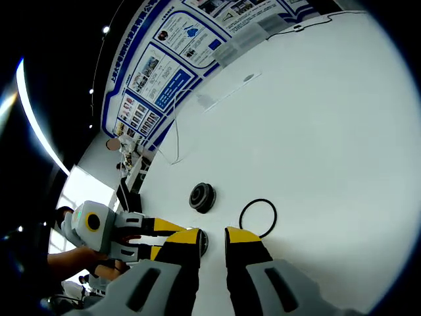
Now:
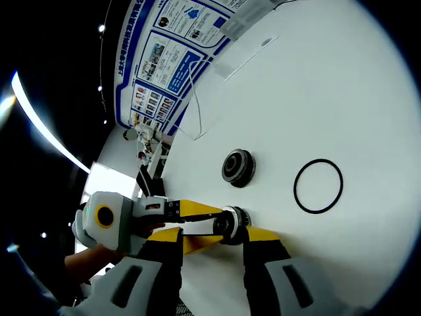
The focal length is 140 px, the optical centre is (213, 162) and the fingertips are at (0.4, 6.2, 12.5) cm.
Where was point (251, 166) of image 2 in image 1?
[211, 198]
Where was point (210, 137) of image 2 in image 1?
[184, 165]
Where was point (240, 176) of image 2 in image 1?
[202, 204]
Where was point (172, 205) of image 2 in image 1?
[148, 221]
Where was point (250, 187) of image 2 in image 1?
[210, 214]
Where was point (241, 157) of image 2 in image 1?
[204, 190]
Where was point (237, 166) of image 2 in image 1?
[200, 197]
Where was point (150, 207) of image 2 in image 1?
[130, 220]
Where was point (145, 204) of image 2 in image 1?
[126, 217]
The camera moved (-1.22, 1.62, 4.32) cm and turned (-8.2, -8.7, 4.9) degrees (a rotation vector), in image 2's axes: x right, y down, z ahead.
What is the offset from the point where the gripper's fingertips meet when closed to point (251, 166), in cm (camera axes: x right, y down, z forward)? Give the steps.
Same point in image 1: (211, 198)
Lens distortion: small
With the camera's turn undone = (211, 198) rotated by (8.2, 8.7, -4.9) degrees = (234, 177)
Shift in x = 234 - 251 = -17 px
Pixels from centre = 234 - 213 = 21 px
Depth = (focal length * move right - pixels from centre * move ahead) / shift = (140 * (-1.22) - 21 * 4.32) / (-17) = (-170.8 - 90.72) / (-17) = -261.52 / (-17) = 15.4 cm
Right of the camera ≈ 4.4 cm
Down from the camera ≈ 0.5 cm
Offset = (right, down, depth) - fingertips = (4.4, 0.5, 15.4) - (0.4, 6.2, 12.5) = (4.0, -5.7, 2.9) cm
Between the fingers? no
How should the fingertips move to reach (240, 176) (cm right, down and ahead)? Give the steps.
Same point in image 1: (202, 204)
Lens distortion: too large to triangulate
Estimated depth ≈ 14.9 cm
Right of the camera ≈ 3.0 cm
Down from the camera ≈ 1.4 cm
Offset = (right, down, depth) - fingertips = (3.0, 1.4, 14.9) - (0.4, 6.2, 12.5) = (2.6, -4.8, 2.4) cm
Between the fingers? no
